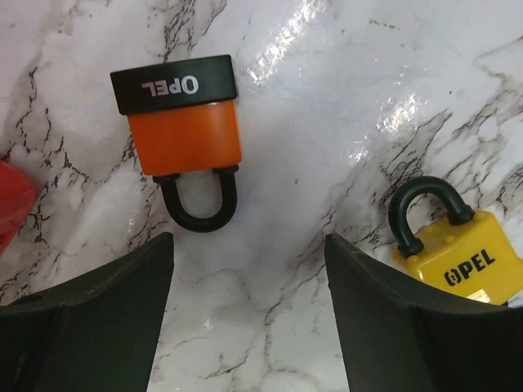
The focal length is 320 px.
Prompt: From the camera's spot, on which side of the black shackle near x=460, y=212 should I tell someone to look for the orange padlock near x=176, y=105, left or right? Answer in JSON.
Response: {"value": "left"}

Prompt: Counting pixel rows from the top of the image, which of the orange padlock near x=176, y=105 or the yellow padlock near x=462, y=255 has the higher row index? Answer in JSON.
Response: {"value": "the yellow padlock"}

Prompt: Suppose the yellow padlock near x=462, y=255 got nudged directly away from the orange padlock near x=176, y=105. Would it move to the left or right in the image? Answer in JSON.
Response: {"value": "right"}

